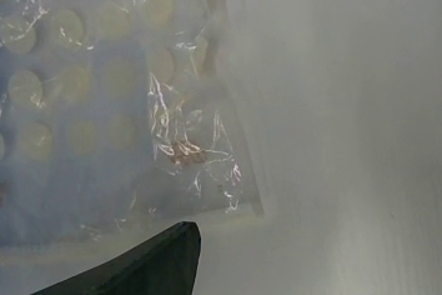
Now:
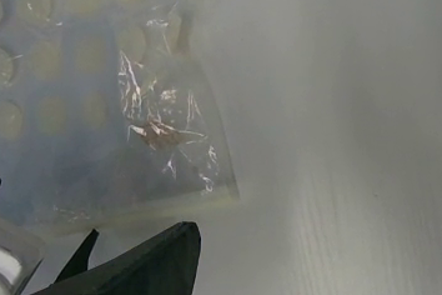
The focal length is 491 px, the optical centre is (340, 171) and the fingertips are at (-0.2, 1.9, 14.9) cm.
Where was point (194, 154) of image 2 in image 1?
[219, 172]
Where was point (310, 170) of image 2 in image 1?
[330, 189]
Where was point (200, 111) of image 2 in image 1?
[225, 131]
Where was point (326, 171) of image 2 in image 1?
[346, 190]
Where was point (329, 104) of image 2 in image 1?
[349, 124]
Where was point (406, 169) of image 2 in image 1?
[422, 189]
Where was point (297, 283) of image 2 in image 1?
out of view
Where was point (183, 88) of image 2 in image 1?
[210, 108]
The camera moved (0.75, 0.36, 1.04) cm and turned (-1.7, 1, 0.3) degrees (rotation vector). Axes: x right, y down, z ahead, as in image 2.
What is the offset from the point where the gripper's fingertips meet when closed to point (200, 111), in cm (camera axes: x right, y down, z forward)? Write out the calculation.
Match in image 1: (225, 131)
Lens distortion: small
Without the rotation = (225, 131) rotated by (1.7, -1, -0.3) degrees = (215, 117)
Shift in x = 215 − 200 = 15 px
Pixels from centre = 215 − 340 = -125 px
Depth = (focal length × move right − pixels from centre × move ahead) / shift = (491 × 0.75 − (-125) × 1.04) / 15 = (368.25 − (-130)) / 15 = 498.25 / 15 = 33.2 cm
Right of the camera = (x − centre x) × depth / focal length = (200 − 340) × 33.2 / 491 = -9.5 cm
Down from the camera = (y − centre y) × depth / focal length = (111 − 171) × 33.2 / 491 = -4.1 cm
Offset = (right, down, depth) − fingertips = (-9.5, -4.1, 33.2) − (-0.2, 1.9, 14.9) = (-9.3, -6.0, 18.3) cm
Between the fingers? no
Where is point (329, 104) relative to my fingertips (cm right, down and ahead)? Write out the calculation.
Match in image 1: (349, 124)
Lens distortion: small, but the point shifts too little to triangulate reliably
Depth ≈ 30.9 cm
Right of the camera = (x − centre x) × depth / focal length = (329 − 340) × 30.9 / 491 = -0.7 cm
Down from the camera = (y − centre y) × depth / focal length = (104 − 171) × 30.9 / 491 = -4.2 cm
Offset = (right, down, depth) − fingertips = (-0.7, -4.2, 30.9) − (-0.2, 1.9, 14.9) = (-0.5, -6.1, 16.0) cm
Between the fingers? no
